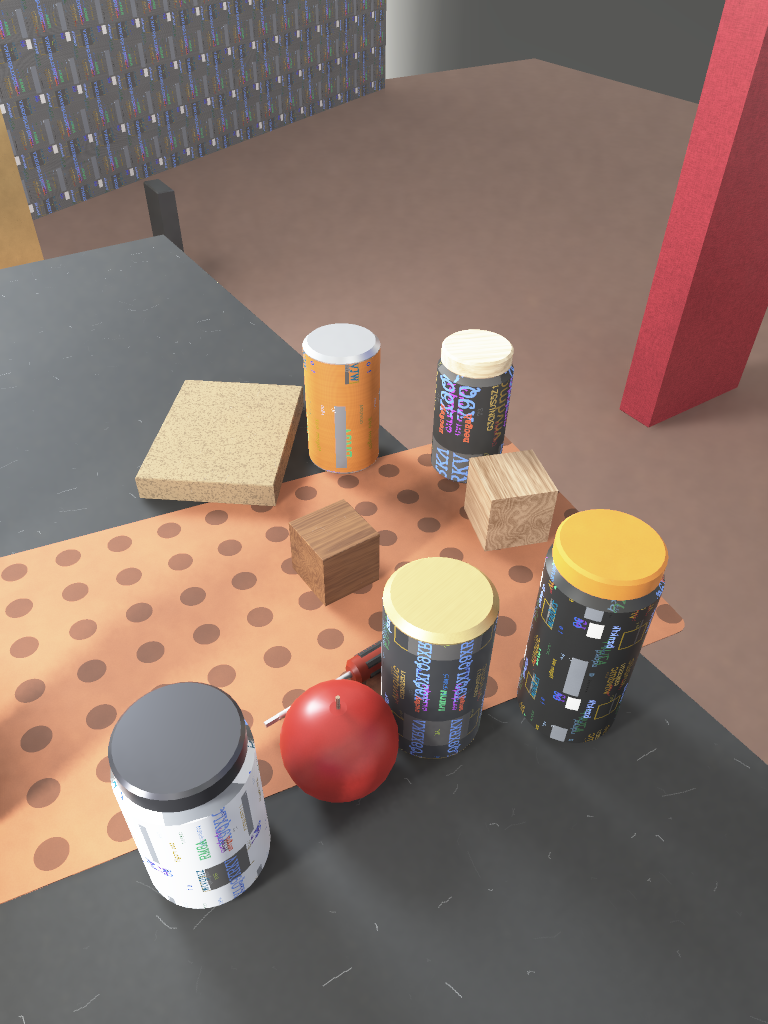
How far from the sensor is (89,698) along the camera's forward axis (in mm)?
518

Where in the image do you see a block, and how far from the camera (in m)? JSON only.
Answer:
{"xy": [509, 499], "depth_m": 0.598}

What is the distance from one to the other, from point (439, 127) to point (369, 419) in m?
4.281

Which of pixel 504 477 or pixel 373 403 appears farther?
pixel 373 403

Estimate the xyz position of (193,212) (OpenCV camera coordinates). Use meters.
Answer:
(-0.830, -1.305, 3.332)

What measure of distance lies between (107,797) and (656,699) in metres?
0.363

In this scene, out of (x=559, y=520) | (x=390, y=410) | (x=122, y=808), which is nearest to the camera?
(x=122, y=808)

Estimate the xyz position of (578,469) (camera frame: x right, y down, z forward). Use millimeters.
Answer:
(510, -112, 2007)

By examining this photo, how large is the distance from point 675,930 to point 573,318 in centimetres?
245.4

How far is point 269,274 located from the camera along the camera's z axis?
2872 mm

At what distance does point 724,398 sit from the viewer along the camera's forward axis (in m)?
2.275

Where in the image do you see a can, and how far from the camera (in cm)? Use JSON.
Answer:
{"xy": [437, 653], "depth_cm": 41.3}

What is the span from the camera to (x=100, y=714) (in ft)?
1.669

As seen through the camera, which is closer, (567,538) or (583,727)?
(567,538)

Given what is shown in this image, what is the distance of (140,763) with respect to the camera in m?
0.352

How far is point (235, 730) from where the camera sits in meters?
0.366

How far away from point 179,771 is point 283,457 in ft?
1.252

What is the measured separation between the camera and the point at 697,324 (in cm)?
198.8

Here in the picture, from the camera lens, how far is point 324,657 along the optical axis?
0.547 metres
